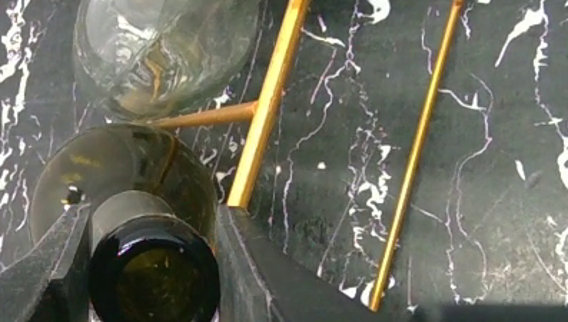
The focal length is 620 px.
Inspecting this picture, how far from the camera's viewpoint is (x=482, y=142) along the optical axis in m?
0.34

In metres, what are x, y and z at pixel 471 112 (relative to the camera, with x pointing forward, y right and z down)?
(0.349, 0.096, -0.026)

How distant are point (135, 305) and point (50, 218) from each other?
109 mm

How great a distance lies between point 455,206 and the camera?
34.3cm

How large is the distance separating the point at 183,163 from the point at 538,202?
192 millimetres

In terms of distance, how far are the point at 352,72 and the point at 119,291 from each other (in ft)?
0.89

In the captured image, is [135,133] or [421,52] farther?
[421,52]

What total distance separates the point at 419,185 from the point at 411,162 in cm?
1.3

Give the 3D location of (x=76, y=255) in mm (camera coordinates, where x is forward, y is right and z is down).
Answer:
(110, -38, 17)

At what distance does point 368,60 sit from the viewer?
0.38m

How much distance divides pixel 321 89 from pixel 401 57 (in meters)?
0.05

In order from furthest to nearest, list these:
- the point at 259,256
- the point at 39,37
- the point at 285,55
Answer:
the point at 39,37 → the point at 285,55 → the point at 259,256

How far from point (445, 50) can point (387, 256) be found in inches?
4.57

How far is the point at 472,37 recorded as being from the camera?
357mm

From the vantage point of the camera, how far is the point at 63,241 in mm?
111

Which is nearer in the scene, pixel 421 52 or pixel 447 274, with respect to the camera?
pixel 447 274

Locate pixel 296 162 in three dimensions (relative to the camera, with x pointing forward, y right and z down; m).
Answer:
(0.380, 0.006, 0.001)

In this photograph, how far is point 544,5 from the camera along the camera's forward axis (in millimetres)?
347

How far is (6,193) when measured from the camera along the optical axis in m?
0.47

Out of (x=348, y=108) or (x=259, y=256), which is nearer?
(x=259, y=256)

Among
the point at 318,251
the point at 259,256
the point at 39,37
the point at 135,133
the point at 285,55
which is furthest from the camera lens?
the point at 39,37

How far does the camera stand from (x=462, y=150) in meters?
0.35

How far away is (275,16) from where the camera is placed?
0.40m
